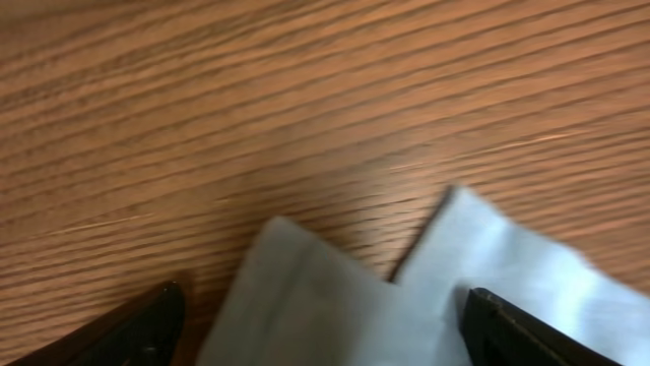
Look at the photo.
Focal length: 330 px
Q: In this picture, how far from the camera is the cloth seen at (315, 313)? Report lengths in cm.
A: Roughly 10.4 cm
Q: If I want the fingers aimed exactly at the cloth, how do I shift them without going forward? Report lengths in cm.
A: Left: 0.3 cm and down: 1.0 cm
